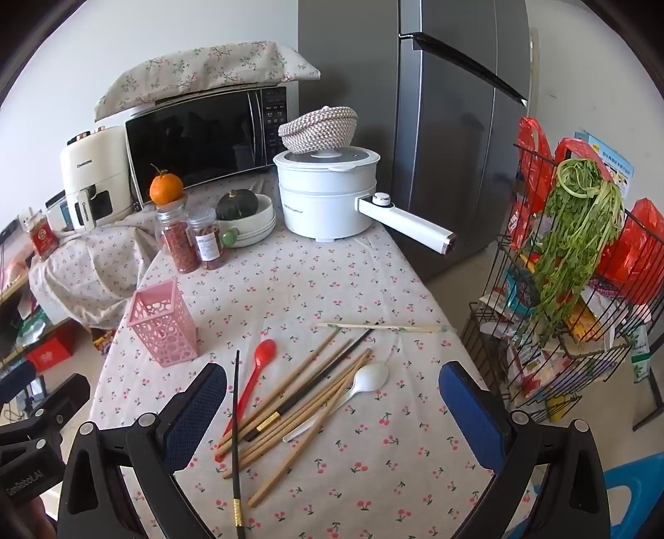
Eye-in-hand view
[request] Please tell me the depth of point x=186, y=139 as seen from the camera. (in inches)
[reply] 19.1 in or so.
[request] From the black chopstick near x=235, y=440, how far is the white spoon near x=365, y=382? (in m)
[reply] Just about 0.170 m.
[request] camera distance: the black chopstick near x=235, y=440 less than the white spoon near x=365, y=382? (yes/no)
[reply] Yes.
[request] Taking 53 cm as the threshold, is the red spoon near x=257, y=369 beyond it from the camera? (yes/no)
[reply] No.
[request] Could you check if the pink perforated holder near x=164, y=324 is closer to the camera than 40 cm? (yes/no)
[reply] Yes.
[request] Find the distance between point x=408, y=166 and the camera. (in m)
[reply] Around 0.564 m.
